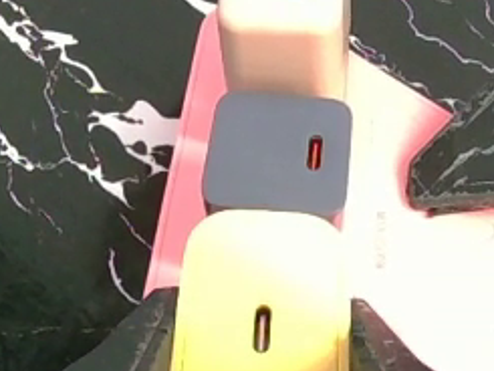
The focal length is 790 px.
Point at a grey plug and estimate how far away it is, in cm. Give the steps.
Position in the image: (275, 152)
Opposite edges: (209, 149), (347, 160)
Span in pixels = sqrt((347 - 209)**2 + (160 - 149)**2) = 138 px
Physical span ~ 2.8 cm
Distance = focal length * physical span / span in pixels = 790 * 2.8 / 138 = 16.0 cm
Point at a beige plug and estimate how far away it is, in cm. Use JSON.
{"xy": [287, 1], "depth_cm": 16.0}
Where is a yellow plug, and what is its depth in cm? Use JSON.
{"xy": [261, 357], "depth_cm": 12.3}
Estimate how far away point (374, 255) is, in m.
0.180
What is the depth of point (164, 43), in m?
0.245
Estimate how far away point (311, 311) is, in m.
0.126
